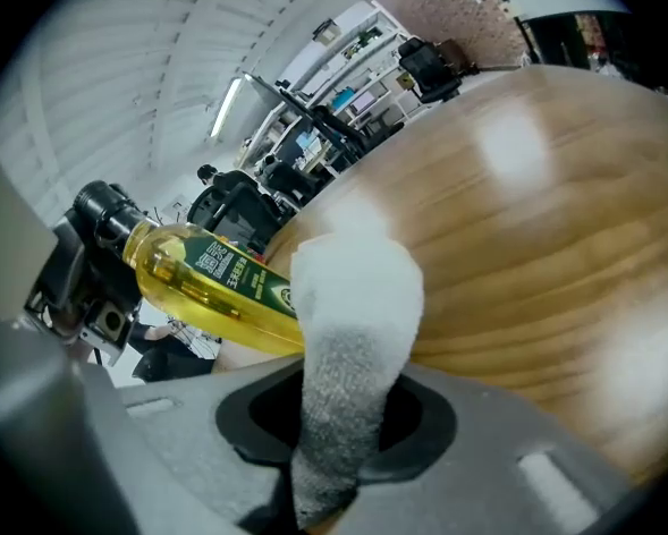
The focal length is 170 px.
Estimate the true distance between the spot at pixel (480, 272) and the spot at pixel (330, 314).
90 mm
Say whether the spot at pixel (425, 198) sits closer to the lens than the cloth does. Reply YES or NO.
NO
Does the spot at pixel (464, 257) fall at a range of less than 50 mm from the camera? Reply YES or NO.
NO
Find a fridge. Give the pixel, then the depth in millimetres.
not found
